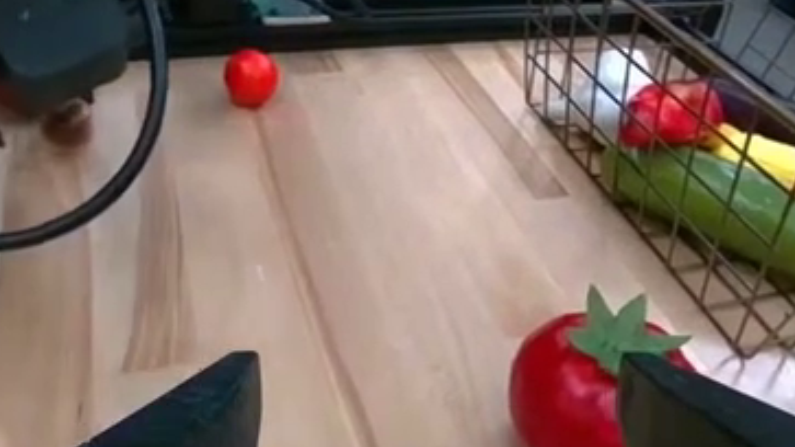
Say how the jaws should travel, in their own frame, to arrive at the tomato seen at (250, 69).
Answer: left by 9.7 cm; up by 1.6 cm; forward by 36.0 cm
